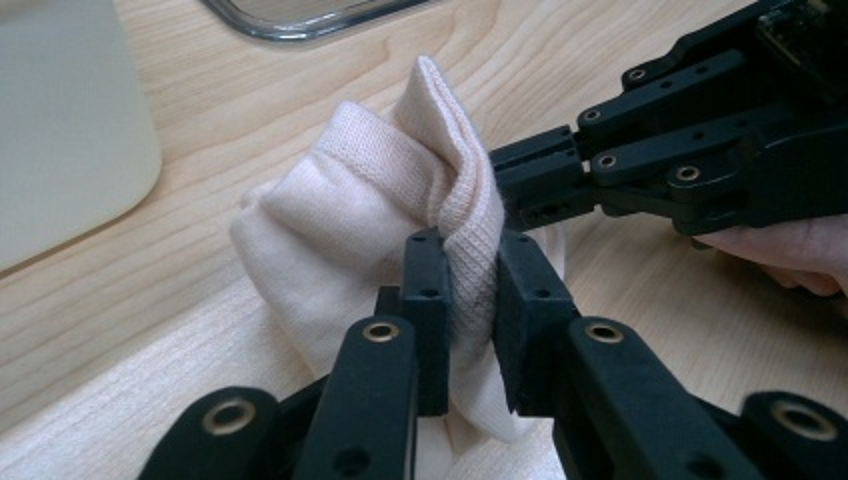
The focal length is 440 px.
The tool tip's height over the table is 1.5 inches.
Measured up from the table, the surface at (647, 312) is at 0.0 inches.
